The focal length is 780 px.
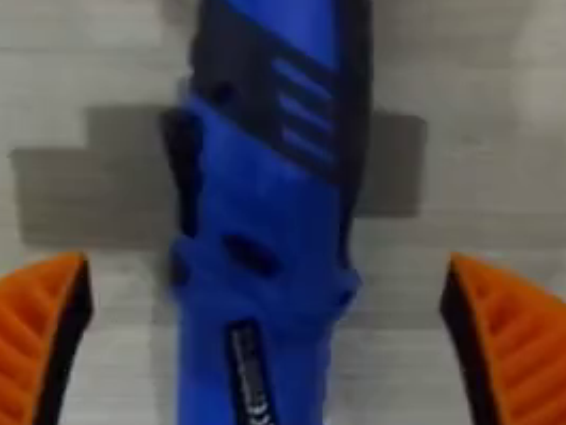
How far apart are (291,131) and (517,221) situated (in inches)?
3.92

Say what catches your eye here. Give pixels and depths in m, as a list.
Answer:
- blue screwdriver [263,197]: 0.202 m

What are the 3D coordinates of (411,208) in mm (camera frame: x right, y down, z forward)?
(41, -1, 254)

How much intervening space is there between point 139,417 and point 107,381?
0.063 feet

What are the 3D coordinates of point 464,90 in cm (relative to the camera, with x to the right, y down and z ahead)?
(5.4, -3.6, 24.0)

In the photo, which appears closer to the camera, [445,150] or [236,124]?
[236,124]

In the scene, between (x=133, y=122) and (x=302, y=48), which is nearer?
(x=302, y=48)

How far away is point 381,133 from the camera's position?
9.56 inches

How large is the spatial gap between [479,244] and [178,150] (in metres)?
0.11

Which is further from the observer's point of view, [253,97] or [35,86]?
[35,86]

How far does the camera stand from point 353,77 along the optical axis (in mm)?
197

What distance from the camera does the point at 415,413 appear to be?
0.29 meters

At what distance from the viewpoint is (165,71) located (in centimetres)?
22.9

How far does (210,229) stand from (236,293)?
19 millimetres

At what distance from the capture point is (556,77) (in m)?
0.24

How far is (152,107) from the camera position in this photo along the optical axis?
0.765ft

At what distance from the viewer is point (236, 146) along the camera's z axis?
7.82 inches

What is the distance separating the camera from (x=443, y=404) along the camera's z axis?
0.940ft
